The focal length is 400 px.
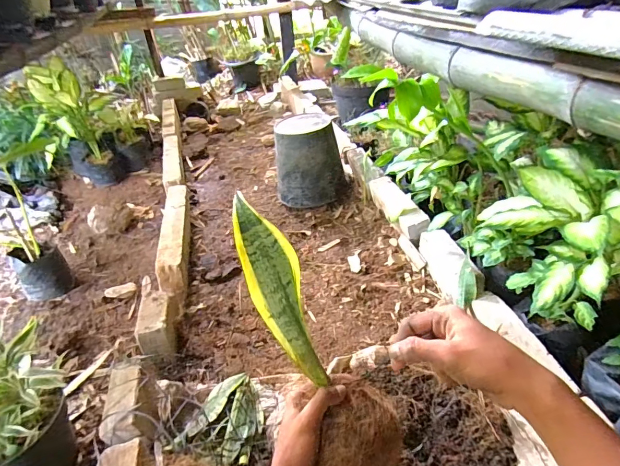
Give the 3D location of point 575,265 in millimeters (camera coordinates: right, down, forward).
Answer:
(507, 61, 766)

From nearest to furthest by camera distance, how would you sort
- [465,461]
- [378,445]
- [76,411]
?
1. [378,445]
2. [465,461]
3. [76,411]

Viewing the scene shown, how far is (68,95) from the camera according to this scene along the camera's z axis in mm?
1823

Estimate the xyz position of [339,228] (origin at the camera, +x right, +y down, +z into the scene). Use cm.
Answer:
(12.0, -2.0, 163.0)

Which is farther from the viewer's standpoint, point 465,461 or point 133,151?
point 133,151

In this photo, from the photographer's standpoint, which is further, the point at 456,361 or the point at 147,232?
the point at 147,232

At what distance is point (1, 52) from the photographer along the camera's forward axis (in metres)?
0.97

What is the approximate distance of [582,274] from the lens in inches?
29.09

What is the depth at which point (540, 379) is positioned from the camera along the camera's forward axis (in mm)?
323

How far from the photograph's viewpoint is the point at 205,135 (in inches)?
100.31

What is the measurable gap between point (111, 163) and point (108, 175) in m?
0.07

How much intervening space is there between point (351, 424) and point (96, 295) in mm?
1254

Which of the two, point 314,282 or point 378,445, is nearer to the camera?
point 378,445

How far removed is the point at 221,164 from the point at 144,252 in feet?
2.56

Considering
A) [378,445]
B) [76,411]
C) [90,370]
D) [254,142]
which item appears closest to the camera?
[378,445]

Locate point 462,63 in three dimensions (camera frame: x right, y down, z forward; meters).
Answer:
(0.280, -0.311, 0.740)

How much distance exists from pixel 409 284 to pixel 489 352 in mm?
921

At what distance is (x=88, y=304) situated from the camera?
1367 mm

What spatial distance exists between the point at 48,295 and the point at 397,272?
116.7 cm

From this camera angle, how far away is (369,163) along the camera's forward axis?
1691mm

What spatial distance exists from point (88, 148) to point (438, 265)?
1.82 meters

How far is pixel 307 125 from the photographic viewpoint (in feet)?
5.28

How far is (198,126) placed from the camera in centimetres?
260.8
